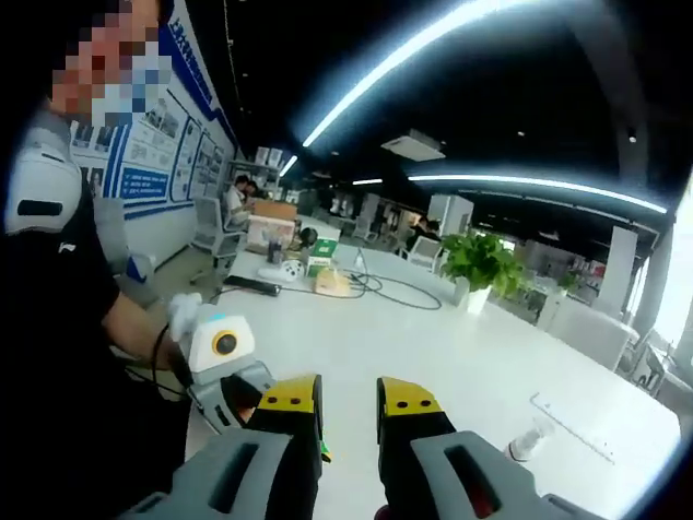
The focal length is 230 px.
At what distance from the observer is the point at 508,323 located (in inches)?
30.92

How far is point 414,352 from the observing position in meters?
0.469

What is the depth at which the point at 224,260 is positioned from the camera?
2.525 meters

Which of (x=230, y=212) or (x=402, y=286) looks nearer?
(x=402, y=286)

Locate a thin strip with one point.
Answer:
(570,428)

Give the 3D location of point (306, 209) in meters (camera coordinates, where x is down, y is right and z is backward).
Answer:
(-1.203, -0.946, -5.365)

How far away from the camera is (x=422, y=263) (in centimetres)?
329.2

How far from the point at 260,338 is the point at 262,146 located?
20.076 ft

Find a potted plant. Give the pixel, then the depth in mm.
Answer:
(479, 267), 732 mm

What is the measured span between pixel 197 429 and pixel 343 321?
1.384ft

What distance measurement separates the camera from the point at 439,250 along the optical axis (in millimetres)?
3251

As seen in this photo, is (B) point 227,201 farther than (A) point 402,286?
Yes

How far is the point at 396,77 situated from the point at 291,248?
245.1 centimetres

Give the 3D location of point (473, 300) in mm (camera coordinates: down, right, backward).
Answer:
(157, 495, -800)

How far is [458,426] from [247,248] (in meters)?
1.045

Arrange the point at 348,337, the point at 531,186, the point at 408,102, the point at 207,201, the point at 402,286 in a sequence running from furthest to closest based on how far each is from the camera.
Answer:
the point at 531,186
the point at 408,102
the point at 207,201
the point at 402,286
the point at 348,337

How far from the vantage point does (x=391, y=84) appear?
2.251 metres

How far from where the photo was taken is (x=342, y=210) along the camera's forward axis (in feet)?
18.065

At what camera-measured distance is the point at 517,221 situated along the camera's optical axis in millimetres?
4047
